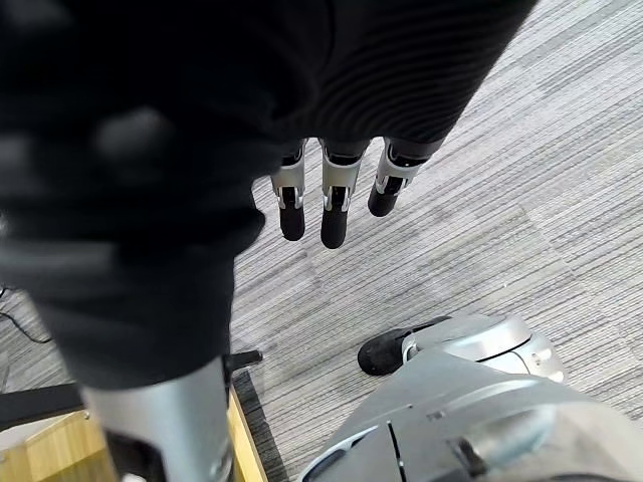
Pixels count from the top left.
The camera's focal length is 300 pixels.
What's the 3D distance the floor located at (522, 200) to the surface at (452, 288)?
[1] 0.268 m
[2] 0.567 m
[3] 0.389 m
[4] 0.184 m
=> 4
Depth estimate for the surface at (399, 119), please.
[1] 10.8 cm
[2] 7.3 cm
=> 2
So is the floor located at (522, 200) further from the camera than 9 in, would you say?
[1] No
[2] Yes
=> 2
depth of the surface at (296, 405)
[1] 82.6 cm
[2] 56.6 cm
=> 2
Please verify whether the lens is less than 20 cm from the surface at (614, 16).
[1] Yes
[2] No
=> 2
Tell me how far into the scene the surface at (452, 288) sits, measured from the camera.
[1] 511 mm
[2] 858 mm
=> 1
